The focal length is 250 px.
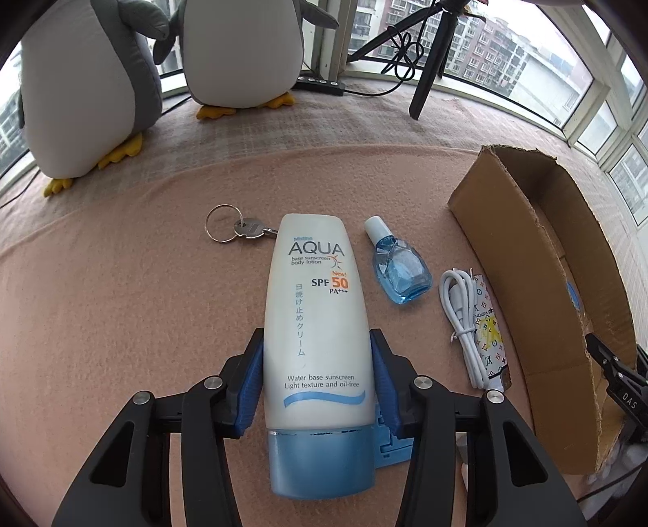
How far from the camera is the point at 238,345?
0.12 metres

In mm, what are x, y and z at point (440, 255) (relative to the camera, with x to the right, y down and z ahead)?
(80, -6, 159)

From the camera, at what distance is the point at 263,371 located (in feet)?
0.32

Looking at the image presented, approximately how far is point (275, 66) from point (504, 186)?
0.699ft

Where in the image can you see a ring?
(241,228)

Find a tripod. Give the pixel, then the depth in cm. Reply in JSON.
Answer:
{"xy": [429, 67], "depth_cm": 20.4}

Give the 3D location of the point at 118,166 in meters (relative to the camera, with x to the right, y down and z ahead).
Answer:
(-0.198, -0.095, 0.168)

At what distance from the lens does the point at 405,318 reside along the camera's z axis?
136mm

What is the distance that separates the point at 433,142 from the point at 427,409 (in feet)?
0.84

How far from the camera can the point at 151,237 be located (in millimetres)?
139

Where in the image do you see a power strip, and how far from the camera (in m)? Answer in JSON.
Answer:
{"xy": [318, 84], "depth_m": 0.244}

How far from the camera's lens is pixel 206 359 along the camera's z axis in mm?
113

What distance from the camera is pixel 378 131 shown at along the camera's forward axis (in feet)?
0.72

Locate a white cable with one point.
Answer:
[465, 324]

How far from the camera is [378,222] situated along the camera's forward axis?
14.9 cm

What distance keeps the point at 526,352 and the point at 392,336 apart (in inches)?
4.03

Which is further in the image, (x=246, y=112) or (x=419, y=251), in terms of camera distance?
(x=246, y=112)

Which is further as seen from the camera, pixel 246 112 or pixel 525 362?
pixel 246 112

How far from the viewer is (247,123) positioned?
206 millimetres

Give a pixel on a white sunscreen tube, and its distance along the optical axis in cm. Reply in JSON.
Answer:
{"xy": [318, 308], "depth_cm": 10.2}

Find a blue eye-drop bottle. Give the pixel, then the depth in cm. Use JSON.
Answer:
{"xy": [399, 267], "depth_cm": 13.2}

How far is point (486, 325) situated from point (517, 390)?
62 millimetres

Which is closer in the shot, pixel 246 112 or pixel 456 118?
pixel 246 112
